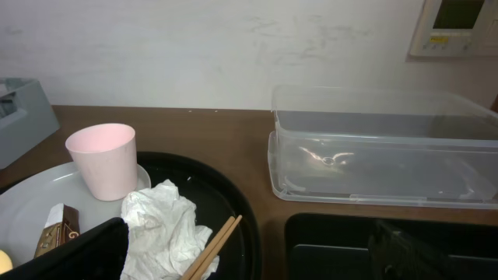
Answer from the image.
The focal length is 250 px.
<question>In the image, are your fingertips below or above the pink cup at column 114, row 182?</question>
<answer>Below.</answer>
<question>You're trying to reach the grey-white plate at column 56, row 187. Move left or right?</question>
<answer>Left.</answer>
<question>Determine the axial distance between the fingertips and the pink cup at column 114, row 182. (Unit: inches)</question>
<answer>7.5 inches.</answer>
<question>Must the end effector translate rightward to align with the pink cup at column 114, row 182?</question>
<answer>Nope.</answer>
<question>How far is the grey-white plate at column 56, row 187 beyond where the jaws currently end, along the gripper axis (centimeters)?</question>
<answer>21.9 centimeters.</answer>
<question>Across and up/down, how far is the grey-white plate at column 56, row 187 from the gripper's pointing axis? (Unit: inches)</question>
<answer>10.6 inches left and 5.4 inches down.</answer>
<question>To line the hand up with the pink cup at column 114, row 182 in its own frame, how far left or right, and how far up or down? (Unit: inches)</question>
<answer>6.6 inches left and 4.3 inches down.</answer>
